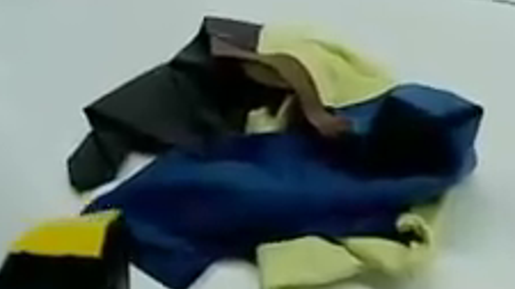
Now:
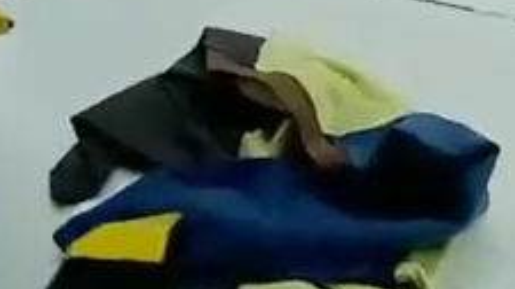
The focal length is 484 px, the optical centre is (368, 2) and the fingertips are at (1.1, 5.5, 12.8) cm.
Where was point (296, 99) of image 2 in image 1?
[297, 77]
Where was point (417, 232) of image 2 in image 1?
[414, 188]
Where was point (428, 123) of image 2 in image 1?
[418, 92]
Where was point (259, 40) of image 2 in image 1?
[257, 26]
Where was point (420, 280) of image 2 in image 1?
[420, 230]
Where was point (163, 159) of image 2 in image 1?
[176, 141]
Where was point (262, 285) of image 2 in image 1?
[279, 243]
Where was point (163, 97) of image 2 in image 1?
[172, 84]
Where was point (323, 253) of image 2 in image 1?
[332, 211]
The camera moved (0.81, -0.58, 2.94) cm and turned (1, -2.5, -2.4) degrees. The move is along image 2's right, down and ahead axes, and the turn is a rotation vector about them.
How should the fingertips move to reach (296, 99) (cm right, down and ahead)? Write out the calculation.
Match in image 1: (297, 77)
Lens distortion: small
Without the rotation = (297, 77) rotated by (-1, 2.5, 2.4) degrees = (315, 83)
Parallax in x = 315 − 296 = 19 px
Pixels from centre = 315 − 368 = -53 px
Depth = (focal length × move right − pixels from centre × move ahead) ÷ parallax = (484 × 0.81 − (-53) × 2.94) ÷ 19 = (392.04 − (-155.82)) ÷ 19 = 547.86 ÷ 19 = 28.8 cm
Right of the camera ≈ -4.4 cm
Down from the camera ≈ 5.9 cm
From the fingertips = (right, down, depth) − fingertips = (-4.4, 5.9, 28.8) − (1.1, 5.5, 12.8) = (-5.5, 0.4, 16.0) cm
Would closing now pinch that exact spot? no
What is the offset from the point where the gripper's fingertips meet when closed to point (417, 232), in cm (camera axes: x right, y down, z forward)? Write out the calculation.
Match in image 1: (414, 188)
Lens distortion: too large to triangulate
Depth ≈ 21.4 cm
Right of the camera ≈ 2.3 cm
Down from the camera ≈ 11.1 cm
From the fingertips = (right, down, depth) − fingertips = (2.3, 11.1, 21.4) − (1.1, 5.5, 12.8) = (1.2, 5.6, 8.6) cm
Would closing now pinch that exact spot? no
